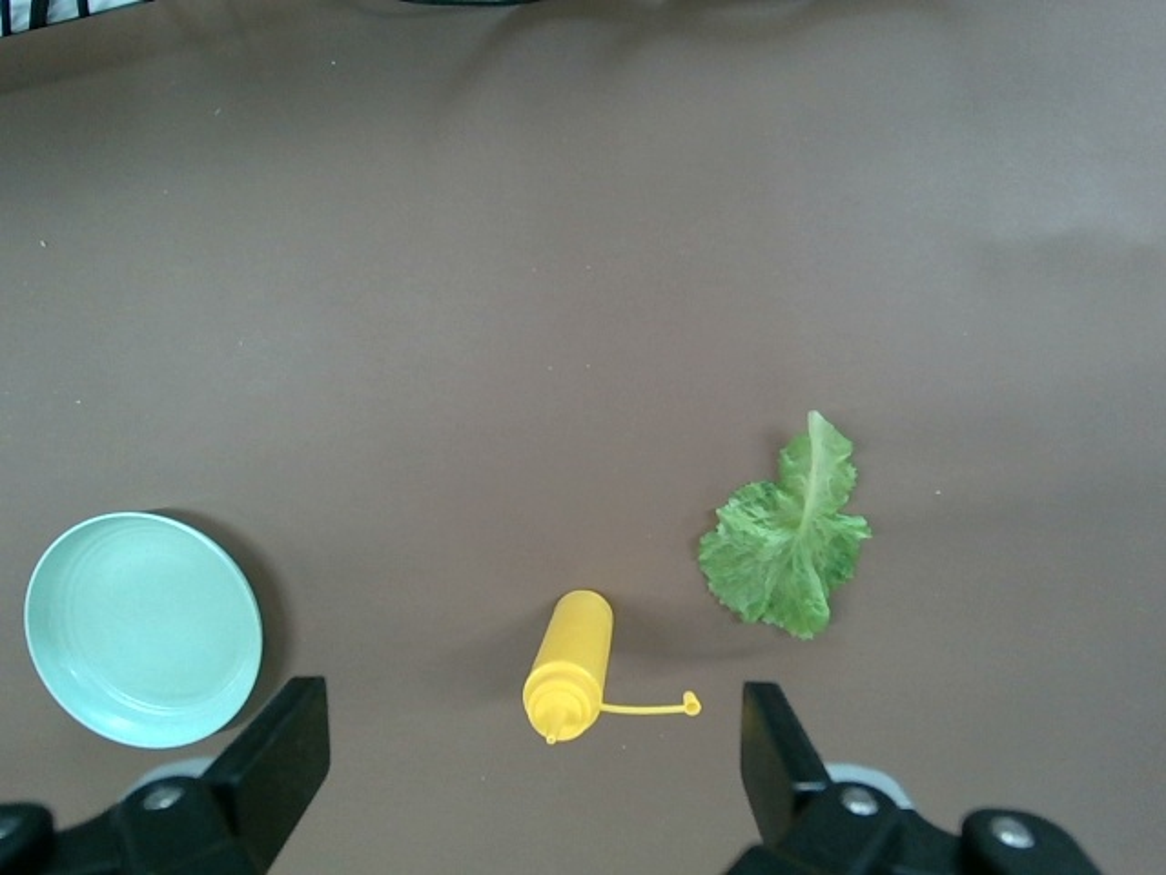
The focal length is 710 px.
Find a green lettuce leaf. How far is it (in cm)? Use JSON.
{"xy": [787, 536], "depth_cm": 52.1}
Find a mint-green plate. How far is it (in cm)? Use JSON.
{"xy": [144, 629], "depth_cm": 58.1}
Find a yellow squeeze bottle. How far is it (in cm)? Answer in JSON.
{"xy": [569, 662], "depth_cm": 42.6}
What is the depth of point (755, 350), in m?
0.52
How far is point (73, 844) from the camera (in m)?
0.10
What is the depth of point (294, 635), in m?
0.58
